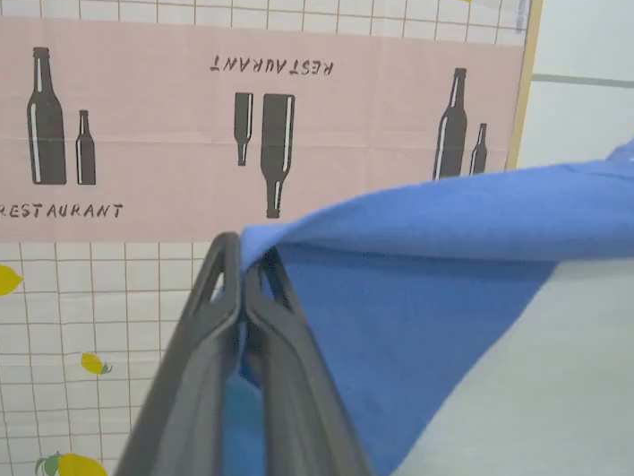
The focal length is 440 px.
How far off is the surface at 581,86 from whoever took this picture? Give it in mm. Roughly 873 mm.
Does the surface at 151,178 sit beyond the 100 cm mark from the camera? No.
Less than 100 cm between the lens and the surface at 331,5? Yes.
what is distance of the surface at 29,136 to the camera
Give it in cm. Looks like 53 cm.
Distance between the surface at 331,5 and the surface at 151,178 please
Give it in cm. Just about 36 cm.
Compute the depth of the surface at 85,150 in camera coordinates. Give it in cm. Roughly 55 cm.
